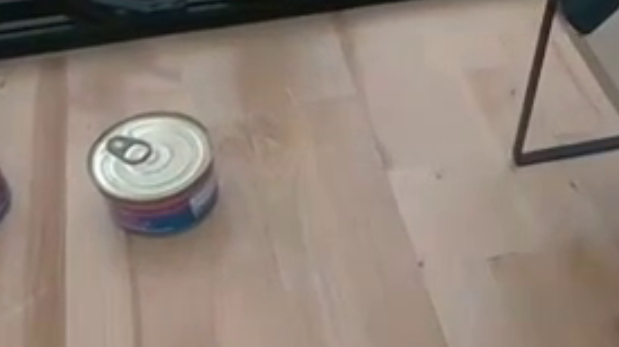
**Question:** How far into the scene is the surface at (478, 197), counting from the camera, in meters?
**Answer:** ~0.531 m

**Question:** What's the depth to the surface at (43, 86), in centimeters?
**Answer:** ~65.1 cm

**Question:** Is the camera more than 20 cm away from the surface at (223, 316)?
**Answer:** yes

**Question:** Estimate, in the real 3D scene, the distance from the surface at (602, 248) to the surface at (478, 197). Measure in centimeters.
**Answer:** ~9.7 cm

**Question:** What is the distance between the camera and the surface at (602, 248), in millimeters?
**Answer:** ~489 mm

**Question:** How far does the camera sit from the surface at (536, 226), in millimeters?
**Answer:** ~506 mm

